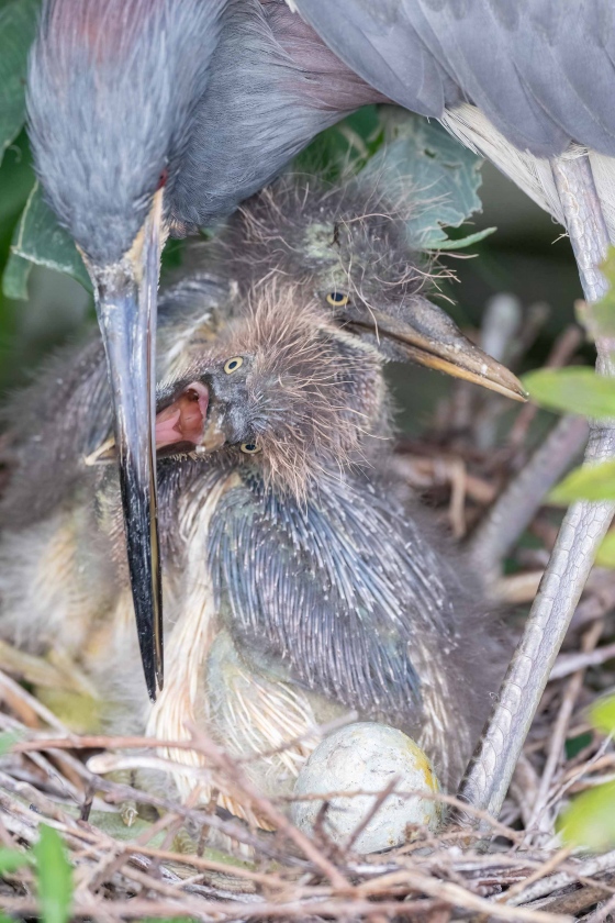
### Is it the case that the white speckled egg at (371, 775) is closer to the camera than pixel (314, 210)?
Yes.

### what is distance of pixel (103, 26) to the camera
384 mm.

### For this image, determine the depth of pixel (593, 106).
410 mm.

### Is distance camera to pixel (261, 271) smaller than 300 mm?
No.

